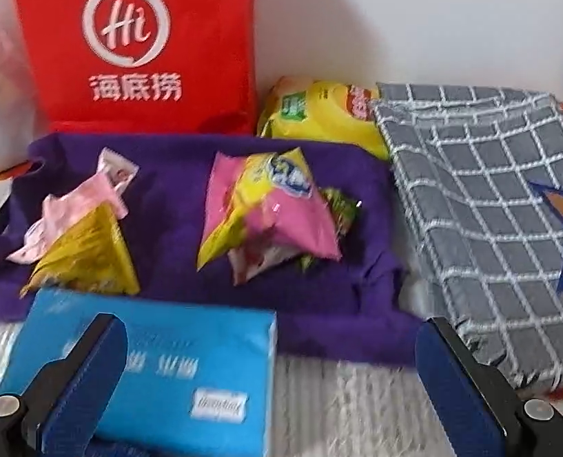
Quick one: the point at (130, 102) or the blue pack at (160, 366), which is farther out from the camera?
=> the point at (130, 102)
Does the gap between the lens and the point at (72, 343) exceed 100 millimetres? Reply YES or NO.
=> YES
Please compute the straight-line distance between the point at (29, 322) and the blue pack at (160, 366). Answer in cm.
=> About 9.0 centimetres apart.
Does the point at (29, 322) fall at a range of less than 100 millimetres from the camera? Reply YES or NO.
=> NO
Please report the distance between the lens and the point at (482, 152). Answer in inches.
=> 15.8 inches from the camera.
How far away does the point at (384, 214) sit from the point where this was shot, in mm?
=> About 336 millimetres from the camera.
